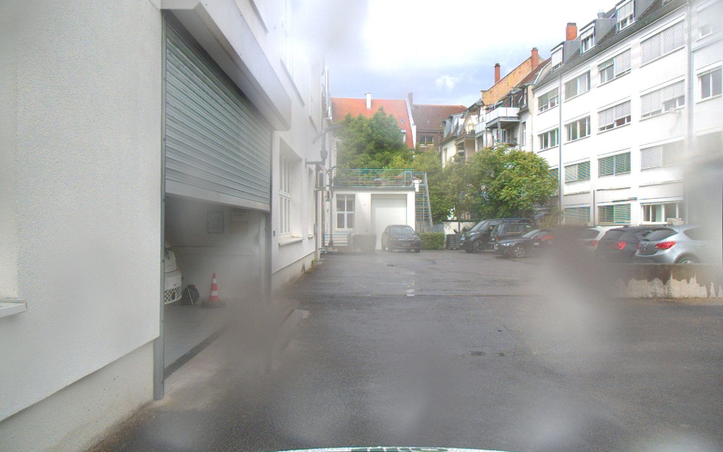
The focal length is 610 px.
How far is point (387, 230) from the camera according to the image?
41704 mm

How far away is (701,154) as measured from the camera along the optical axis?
31.1m

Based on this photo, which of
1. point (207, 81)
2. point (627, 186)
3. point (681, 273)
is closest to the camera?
point (207, 81)

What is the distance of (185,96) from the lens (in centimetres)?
554

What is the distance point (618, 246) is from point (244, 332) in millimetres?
14058

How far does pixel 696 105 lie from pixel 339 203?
2479 cm

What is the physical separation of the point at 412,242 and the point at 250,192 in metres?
25.1

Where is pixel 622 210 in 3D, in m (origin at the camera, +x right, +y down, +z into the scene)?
(16.22, -0.71, 38.65)

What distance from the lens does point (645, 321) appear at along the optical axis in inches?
363

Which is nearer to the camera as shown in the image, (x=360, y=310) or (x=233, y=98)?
(x=233, y=98)

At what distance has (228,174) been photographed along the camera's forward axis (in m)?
7.72

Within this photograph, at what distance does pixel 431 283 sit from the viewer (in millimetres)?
15425

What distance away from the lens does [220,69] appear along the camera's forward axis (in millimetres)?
7285

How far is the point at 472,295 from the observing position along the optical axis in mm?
12215

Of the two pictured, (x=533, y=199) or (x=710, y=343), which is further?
(x=533, y=199)

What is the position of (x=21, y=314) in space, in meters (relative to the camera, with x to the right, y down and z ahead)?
(-1.68, 0.43, 2.95)

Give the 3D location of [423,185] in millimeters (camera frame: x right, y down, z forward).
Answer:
(4570, -2852, 49297)

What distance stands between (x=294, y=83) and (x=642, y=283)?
8.78 meters

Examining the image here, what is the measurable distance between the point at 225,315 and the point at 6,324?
27.8ft

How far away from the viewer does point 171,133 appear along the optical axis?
540 centimetres

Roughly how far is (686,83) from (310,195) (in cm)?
2286

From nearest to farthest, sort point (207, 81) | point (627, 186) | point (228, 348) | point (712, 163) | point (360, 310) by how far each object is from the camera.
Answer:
point (207, 81)
point (228, 348)
point (360, 310)
point (712, 163)
point (627, 186)

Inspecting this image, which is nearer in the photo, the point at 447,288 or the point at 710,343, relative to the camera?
the point at 710,343
